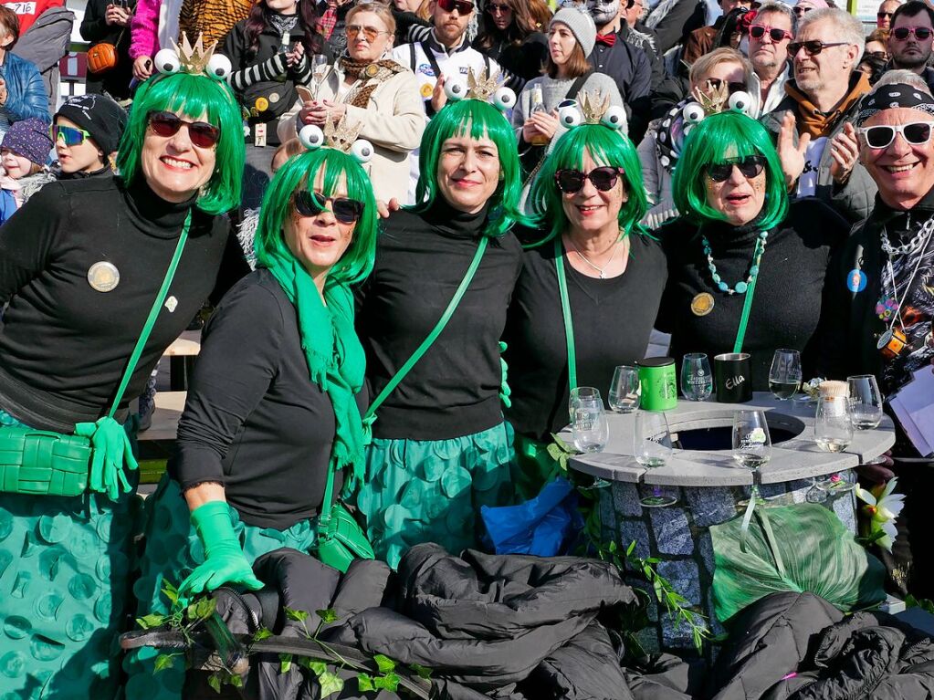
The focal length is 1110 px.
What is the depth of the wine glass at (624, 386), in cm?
345.1
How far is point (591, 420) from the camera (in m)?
3.160
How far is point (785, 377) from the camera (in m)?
3.564
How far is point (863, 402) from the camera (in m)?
3.240
